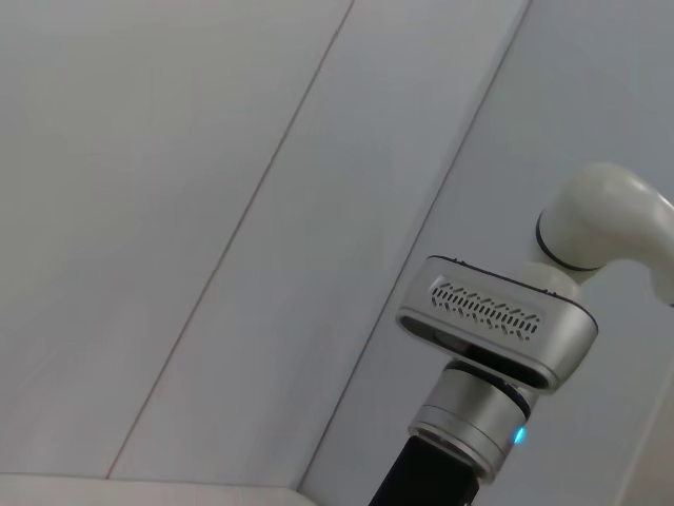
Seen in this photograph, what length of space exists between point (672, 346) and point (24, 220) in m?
0.716

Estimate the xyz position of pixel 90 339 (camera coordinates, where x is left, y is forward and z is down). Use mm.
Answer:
(204, 551, 72)

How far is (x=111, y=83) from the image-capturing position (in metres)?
0.486

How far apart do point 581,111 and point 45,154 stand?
2.458 feet

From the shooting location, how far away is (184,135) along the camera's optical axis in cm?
55.8

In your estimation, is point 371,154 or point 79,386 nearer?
point 79,386

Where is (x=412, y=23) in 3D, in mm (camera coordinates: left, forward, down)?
(-101, 791, -285)

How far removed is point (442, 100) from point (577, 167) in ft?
0.692

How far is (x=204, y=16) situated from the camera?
53.5 cm

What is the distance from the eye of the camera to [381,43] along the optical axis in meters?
0.753

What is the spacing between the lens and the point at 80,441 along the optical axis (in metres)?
0.583

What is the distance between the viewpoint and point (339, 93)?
72.0cm

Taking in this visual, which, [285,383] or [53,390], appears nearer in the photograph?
[53,390]

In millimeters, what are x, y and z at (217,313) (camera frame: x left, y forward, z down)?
(118, 673, 61)

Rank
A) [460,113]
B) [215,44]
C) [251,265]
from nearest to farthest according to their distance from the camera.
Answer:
[215,44] → [251,265] → [460,113]

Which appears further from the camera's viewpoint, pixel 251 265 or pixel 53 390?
pixel 251 265

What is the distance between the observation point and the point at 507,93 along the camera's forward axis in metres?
1.000

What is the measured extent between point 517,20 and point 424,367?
1.862 ft

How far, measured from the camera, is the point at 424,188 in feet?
3.158

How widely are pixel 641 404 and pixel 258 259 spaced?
0.487 meters

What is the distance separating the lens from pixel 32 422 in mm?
534

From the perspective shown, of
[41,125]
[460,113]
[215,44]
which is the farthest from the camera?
[460,113]

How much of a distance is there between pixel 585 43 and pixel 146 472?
0.840 meters
